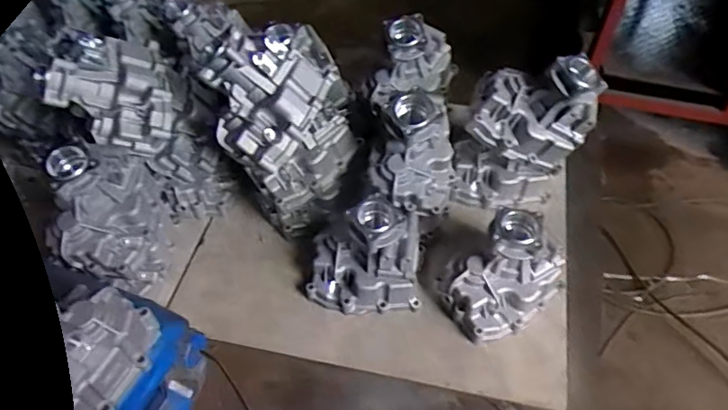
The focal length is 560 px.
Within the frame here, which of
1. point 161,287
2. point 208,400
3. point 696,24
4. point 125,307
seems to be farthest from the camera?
point 696,24

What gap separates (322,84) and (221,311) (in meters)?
0.499

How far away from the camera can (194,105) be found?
1.197 m

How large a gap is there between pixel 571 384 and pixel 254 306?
63.7 cm

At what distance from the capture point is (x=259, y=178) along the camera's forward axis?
1.130 meters

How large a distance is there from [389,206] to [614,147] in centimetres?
114.6

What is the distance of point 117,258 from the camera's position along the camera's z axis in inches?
41.11

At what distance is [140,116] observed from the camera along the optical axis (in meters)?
1.071

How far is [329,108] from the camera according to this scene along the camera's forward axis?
111.0 cm

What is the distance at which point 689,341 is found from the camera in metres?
1.558

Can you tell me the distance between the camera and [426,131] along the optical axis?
1059 millimetres

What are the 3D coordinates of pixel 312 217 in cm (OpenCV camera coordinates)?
(-11.5, 2.7, 124.3)

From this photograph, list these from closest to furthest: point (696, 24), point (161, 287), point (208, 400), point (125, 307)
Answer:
point (125, 307) < point (208, 400) < point (161, 287) < point (696, 24)

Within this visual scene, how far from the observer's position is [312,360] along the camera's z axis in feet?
3.556

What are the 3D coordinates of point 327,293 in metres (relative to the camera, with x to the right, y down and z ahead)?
(-0.074, 0.180, 1.136)

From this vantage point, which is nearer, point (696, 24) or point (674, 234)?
point (674, 234)

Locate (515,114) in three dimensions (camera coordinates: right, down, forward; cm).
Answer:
(31.0, -18.5, 114.4)

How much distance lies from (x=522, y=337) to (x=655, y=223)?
0.855m

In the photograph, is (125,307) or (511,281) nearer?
(125,307)

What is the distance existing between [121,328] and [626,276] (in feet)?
4.695

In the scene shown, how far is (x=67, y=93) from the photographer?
1041mm

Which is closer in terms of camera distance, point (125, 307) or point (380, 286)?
point (125, 307)

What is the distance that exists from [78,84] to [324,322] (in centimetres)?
65.5
